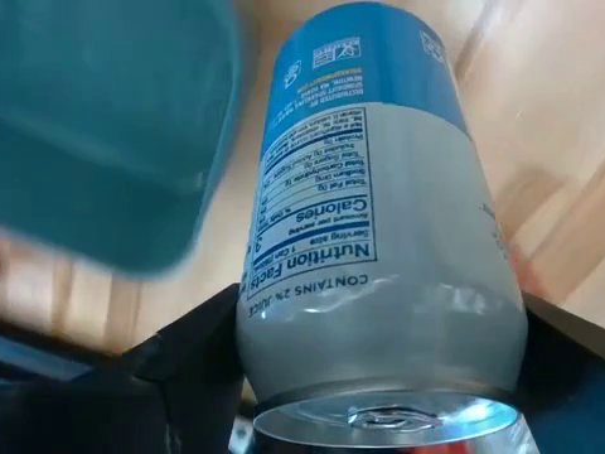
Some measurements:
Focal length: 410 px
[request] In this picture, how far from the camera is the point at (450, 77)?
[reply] Roughly 0.117m from the viewpoint.
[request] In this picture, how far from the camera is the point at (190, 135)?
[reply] Roughly 0.251m from the viewpoint.
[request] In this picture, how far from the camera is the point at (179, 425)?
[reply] Roughly 0.067m from the viewpoint.
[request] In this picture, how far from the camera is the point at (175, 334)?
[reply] Roughly 0.077m from the viewpoint.
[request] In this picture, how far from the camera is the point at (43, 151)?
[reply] Roughly 0.253m from the viewpoint.
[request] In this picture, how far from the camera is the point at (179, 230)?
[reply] Roughly 0.224m from the viewpoint.
